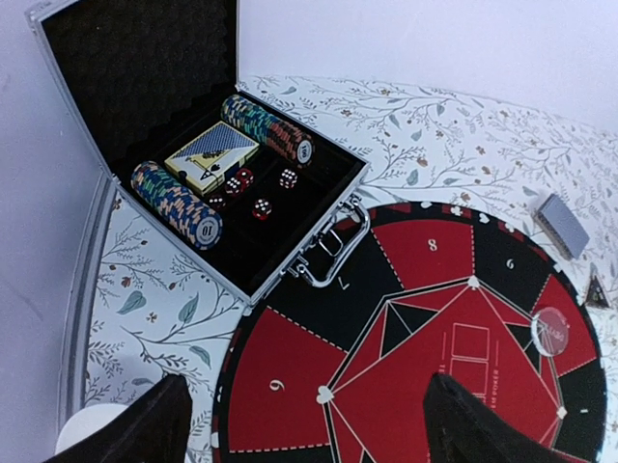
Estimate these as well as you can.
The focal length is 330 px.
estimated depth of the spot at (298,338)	29.2 centimeters.
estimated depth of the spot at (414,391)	27.4 centimeters.
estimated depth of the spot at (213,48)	33.0 centimeters.
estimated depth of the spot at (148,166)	32.2 centimeters.
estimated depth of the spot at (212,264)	28.7 centimeters.
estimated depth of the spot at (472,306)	32.0 centimeters.
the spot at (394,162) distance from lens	40.9 centimeters.
